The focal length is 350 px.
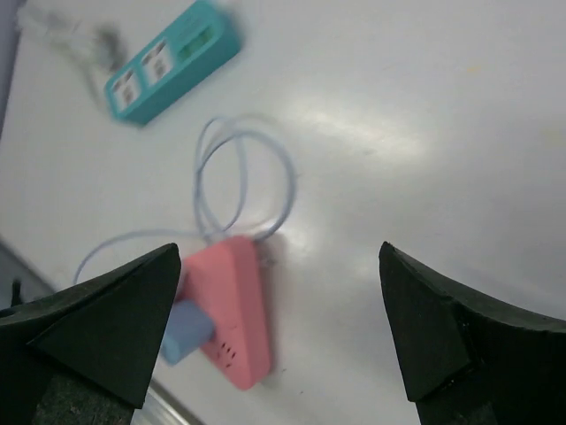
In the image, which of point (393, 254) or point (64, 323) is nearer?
point (64, 323)

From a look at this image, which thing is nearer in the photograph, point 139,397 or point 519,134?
point 139,397

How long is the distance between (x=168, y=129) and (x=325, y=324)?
25.9cm

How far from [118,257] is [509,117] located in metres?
0.421

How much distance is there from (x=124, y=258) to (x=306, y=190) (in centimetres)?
25.0

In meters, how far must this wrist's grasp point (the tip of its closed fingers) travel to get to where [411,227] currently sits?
0.154

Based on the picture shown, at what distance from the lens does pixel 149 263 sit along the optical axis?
0.120m

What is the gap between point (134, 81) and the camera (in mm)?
353

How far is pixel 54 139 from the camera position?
470 mm

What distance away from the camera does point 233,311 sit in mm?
296

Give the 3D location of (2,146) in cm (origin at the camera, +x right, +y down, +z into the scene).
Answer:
(-44.5, -9.9, 53.1)

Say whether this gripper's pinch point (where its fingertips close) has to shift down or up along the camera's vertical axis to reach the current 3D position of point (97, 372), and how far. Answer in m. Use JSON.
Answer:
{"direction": "down", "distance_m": 0.023}

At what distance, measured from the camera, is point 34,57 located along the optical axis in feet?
1.589

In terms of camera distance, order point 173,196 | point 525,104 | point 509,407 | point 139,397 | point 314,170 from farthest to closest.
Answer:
point 173,196, point 314,170, point 525,104, point 139,397, point 509,407

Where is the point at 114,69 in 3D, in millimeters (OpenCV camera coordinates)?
(-209, -168, 409)

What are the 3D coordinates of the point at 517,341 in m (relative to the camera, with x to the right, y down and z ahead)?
(0.038, 0.022, 0.057)

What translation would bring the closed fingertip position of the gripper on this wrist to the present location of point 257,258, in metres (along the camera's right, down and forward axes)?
(-0.025, 0.027, 0.180)

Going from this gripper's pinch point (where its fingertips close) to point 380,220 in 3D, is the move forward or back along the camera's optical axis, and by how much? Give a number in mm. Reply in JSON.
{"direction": "forward", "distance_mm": 128}

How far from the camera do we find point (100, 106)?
424 mm

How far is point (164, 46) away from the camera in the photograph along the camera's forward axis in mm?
333

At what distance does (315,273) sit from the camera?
11.97 inches

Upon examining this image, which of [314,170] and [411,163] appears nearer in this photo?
[411,163]

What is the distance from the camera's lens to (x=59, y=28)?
1.427 feet

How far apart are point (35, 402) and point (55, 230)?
48.9 centimetres

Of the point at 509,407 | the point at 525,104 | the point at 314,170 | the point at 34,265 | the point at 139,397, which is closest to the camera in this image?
the point at 509,407

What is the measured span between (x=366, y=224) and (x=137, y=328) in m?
0.207

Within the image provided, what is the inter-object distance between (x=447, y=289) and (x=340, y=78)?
0.236m
